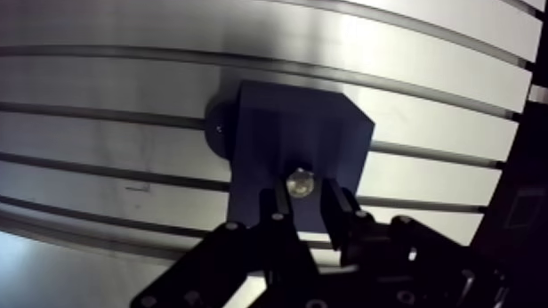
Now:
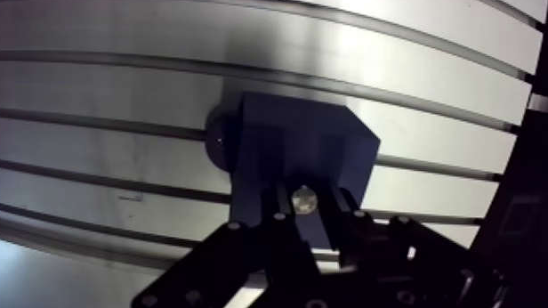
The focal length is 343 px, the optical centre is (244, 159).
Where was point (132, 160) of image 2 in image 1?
[137, 151]
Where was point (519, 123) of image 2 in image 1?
[520, 110]
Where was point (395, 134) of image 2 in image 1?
[397, 122]
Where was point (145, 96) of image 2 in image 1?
[150, 87]
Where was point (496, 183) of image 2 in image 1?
[499, 171]
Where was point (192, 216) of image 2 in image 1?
[197, 206]
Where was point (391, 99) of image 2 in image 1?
[393, 87]
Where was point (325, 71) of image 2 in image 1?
[326, 60]
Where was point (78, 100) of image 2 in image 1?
[84, 92]
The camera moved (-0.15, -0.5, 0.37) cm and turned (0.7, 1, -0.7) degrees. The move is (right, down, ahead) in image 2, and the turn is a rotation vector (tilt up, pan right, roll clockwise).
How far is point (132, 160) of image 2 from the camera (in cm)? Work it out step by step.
In image 1: (137, 151)
Lens distortion: small
With the camera's turn undone = (137, 151) rotated by (-0.7, -1, 0.7) degrees = (131, 154)
Disparity in y = 154 − 160 = -6 px, too small to triangulate
Depth by eye ≈ 25.5 cm
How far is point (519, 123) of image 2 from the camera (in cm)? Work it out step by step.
In image 1: (520, 110)
Lens distortion: too large to triangulate
Depth by eye ≈ 23.8 cm
